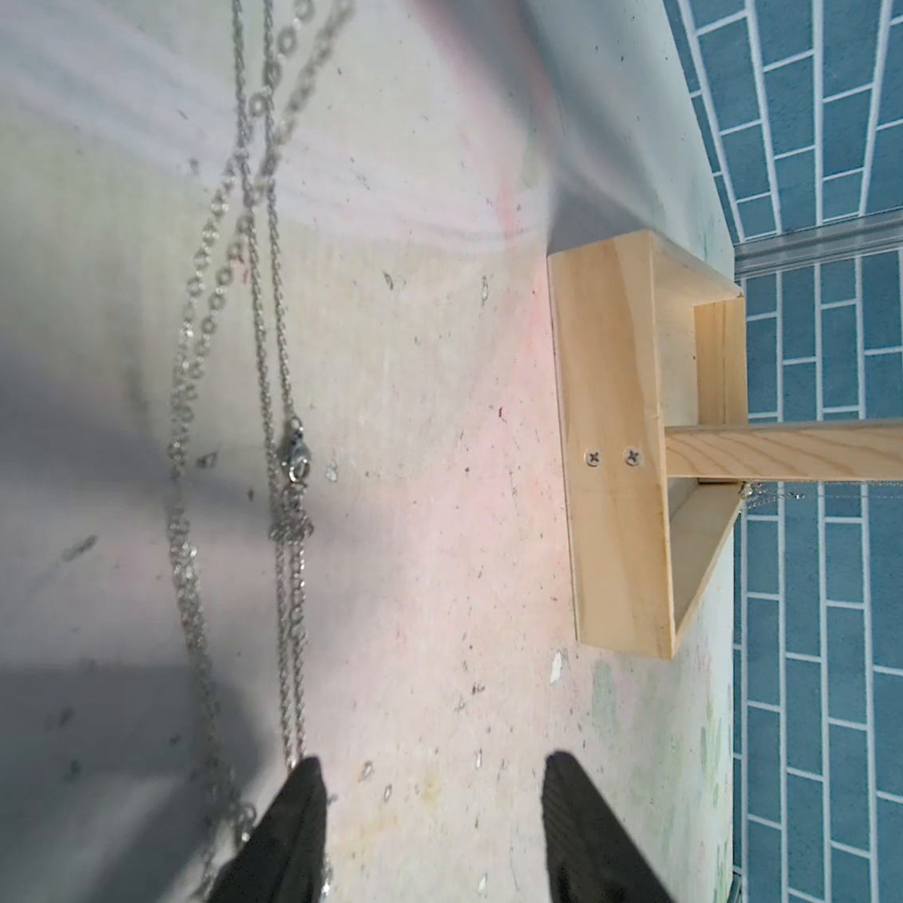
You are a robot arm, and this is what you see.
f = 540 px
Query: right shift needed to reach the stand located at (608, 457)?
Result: yep
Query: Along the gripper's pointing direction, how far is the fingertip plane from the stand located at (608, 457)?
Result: 0.123 m
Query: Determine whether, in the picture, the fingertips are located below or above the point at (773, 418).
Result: below
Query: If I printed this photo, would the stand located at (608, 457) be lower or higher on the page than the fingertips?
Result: higher
